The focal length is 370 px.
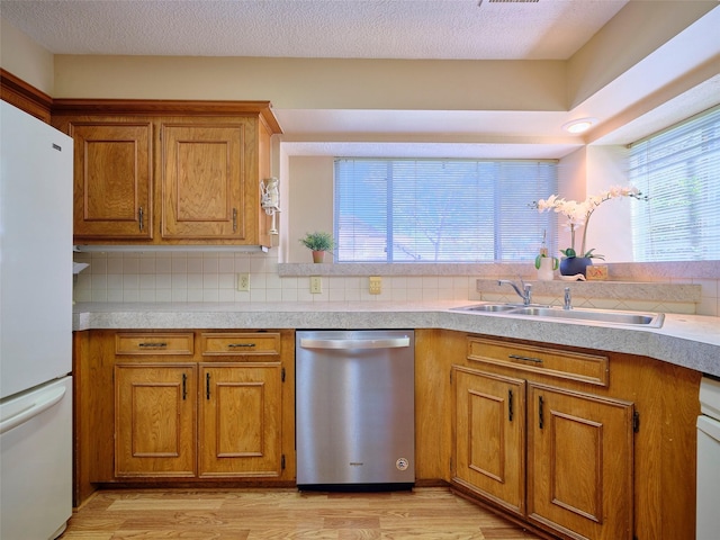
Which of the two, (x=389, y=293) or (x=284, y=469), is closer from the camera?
(x=284, y=469)

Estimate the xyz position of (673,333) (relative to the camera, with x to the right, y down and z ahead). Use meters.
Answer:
(1.02, 0.21, 1.20)

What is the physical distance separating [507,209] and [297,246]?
1578mm

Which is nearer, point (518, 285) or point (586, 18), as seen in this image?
point (586, 18)

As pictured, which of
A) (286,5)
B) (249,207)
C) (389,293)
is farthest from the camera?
(389,293)

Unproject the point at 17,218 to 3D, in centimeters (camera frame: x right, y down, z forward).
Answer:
(-118, -18, 128)

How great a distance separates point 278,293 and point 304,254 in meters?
0.38

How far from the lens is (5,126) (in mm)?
1222

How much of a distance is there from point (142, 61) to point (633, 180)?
3099 millimetres

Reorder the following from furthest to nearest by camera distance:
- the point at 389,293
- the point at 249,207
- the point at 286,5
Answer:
the point at 389,293 > the point at 249,207 > the point at 286,5

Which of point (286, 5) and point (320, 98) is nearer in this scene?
point (286, 5)

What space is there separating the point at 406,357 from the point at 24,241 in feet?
5.25

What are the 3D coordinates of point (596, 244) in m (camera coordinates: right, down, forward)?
(1.56, -0.17, 2.45)

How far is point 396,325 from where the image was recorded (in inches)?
72.1

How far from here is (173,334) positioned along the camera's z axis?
6.00 ft

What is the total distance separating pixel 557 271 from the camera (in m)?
2.47

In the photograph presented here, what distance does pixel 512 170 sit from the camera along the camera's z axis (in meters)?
2.75

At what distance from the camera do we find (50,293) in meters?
1.42

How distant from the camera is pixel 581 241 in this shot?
8.16 ft

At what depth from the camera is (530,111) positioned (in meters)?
2.12

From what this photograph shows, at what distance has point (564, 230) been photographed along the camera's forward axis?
264 cm

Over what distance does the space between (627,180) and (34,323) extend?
3256mm

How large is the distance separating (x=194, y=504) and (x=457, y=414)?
1336 millimetres
